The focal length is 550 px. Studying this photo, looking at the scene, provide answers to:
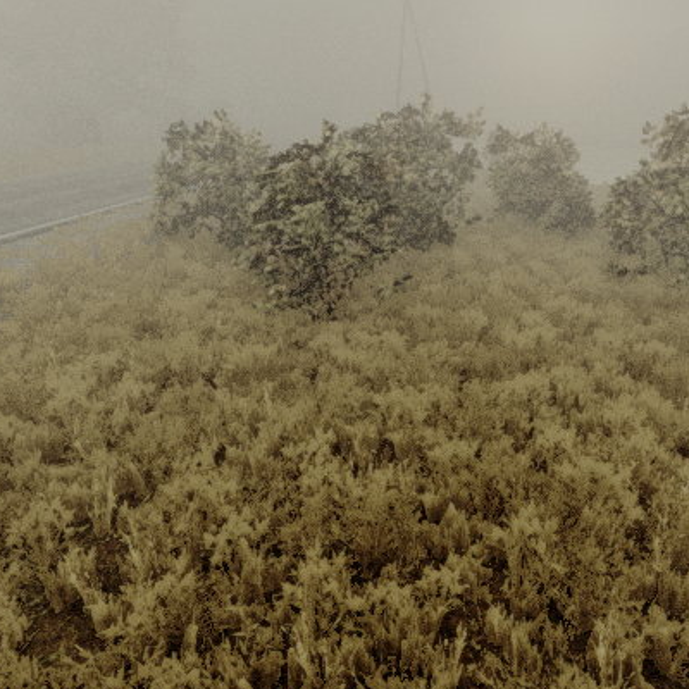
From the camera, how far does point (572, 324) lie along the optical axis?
29.8 feet

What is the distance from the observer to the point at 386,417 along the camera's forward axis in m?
6.34

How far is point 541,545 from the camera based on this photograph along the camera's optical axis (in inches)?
163

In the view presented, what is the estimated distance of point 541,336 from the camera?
8474 mm

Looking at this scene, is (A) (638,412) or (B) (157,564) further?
(A) (638,412)

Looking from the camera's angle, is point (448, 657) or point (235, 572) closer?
point (448, 657)

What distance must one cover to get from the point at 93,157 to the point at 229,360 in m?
27.4

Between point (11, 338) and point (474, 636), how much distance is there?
779 cm

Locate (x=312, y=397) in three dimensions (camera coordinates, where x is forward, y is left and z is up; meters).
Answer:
(6.92, 0.34, -0.60)

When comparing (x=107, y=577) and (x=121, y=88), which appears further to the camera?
(x=121, y=88)

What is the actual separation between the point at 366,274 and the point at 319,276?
52.5 inches

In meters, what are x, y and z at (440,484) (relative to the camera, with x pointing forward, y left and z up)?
(5.43, -0.96, -1.33)

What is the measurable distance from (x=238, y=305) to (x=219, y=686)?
269 inches

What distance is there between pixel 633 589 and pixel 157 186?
38.5 ft

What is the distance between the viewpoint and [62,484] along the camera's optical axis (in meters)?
5.35

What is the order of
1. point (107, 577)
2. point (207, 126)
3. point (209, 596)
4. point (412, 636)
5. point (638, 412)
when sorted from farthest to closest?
point (207, 126) → point (638, 412) → point (107, 577) → point (209, 596) → point (412, 636)

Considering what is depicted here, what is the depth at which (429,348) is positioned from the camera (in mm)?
7766

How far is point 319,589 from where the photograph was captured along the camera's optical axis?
416 centimetres

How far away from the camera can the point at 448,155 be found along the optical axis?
1361cm

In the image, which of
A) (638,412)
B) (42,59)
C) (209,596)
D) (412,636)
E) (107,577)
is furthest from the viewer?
(42,59)

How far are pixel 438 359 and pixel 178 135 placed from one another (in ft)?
27.7

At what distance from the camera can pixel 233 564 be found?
184 inches

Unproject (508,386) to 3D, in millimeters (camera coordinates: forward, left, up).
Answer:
(6564, -2020, -493)
